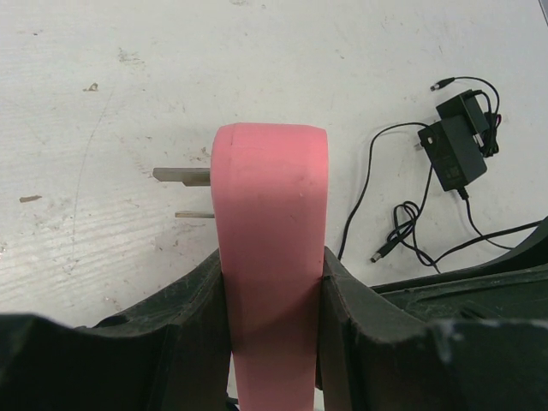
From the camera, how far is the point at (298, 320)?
about 115 millimeters

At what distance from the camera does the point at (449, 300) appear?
about 137 millimeters

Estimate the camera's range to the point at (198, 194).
about 298 millimeters

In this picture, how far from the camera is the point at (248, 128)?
about 96 millimeters

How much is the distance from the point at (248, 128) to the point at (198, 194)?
about 209 millimeters

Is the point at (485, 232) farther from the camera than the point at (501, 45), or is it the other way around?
the point at (501, 45)

